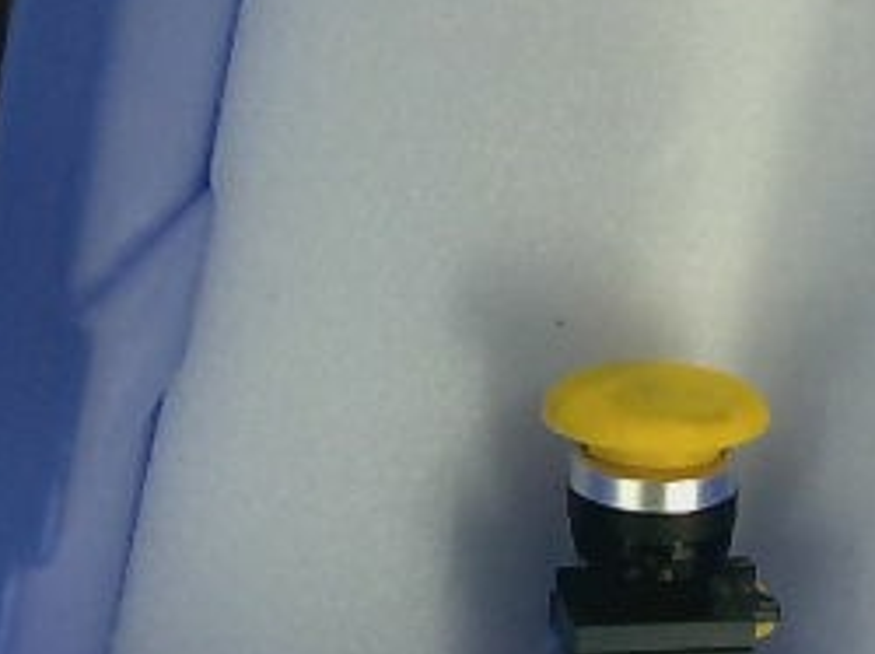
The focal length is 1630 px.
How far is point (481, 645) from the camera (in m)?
0.307
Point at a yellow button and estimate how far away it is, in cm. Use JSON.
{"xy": [666, 421], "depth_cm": 27.3}
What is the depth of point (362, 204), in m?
0.291
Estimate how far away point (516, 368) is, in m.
0.299
